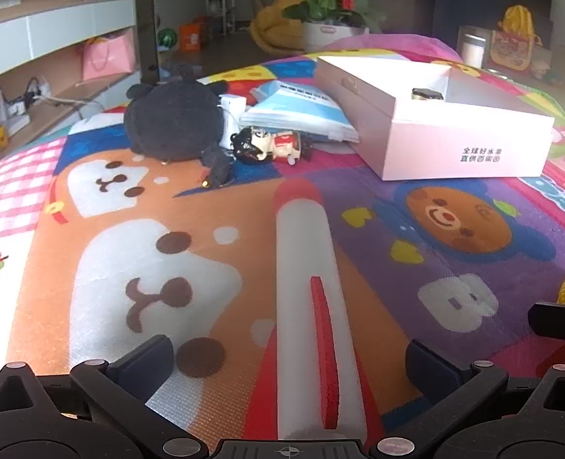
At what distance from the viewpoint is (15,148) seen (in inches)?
43.41

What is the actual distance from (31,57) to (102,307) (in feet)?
4.999

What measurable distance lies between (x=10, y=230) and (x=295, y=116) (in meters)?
0.255

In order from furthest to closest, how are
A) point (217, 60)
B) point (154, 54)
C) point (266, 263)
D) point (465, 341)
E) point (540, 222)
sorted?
point (217, 60), point (154, 54), point (540, 222), point (266, 263), point (465, 341)

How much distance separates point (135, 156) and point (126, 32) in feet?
7.193

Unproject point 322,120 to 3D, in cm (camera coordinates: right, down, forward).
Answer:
(3.4, -9.5, 30.4)

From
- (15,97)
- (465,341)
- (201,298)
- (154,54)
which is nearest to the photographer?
(465,341)

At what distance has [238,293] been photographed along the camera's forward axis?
18.5cm

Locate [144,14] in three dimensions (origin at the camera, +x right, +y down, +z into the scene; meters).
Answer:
(-0.987, -1.558, 2.143)

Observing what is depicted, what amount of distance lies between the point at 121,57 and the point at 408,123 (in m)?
2.261

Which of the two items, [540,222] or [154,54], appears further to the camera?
[154,54]

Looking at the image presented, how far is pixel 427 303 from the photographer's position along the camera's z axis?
0.177 m

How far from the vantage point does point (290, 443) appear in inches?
2.35

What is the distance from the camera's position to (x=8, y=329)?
155 millimetres

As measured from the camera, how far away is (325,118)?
30.5 centimetres

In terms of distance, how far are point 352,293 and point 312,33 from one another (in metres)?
1.294

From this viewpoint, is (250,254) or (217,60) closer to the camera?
(250,254)

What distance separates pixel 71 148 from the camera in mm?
340

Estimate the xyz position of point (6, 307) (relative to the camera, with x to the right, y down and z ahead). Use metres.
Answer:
(-0.166, 0.043, 0.167)

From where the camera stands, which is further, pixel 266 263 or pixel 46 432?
pixel 266 263

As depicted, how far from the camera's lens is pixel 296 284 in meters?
0.151

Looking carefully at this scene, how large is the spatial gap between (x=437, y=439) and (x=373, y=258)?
0.152 metres

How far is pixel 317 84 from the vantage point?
0.400 meters
